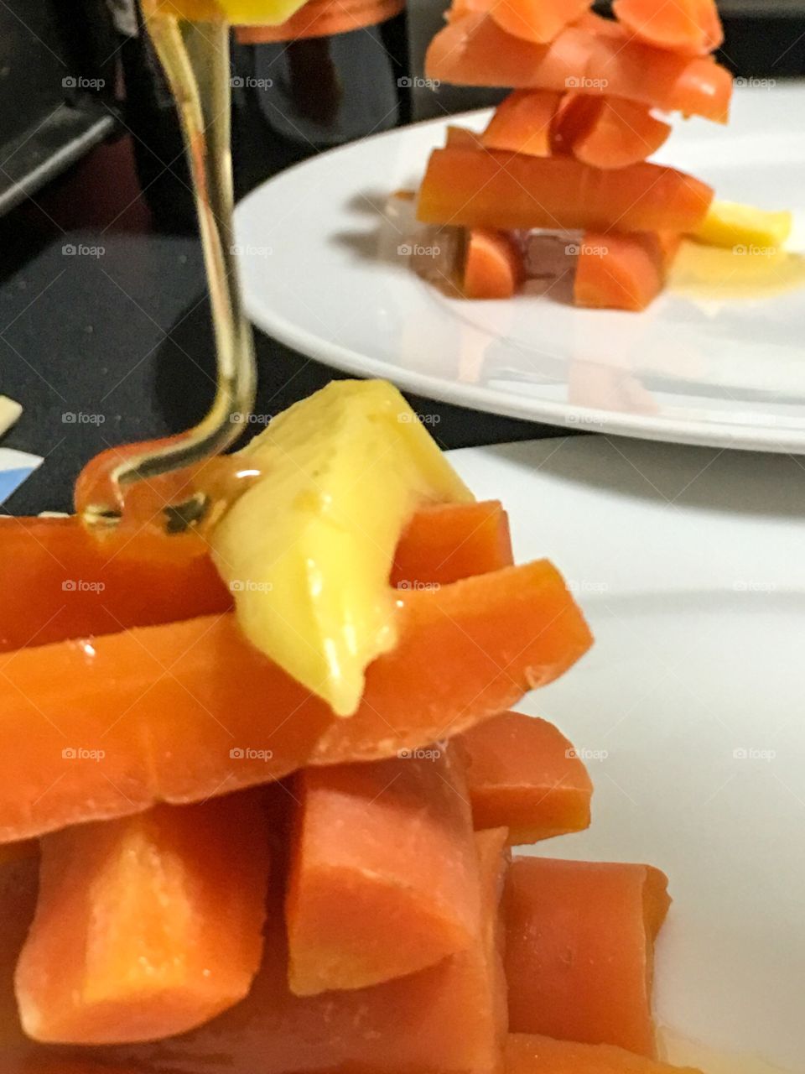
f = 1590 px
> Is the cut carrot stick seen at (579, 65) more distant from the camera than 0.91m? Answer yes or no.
No
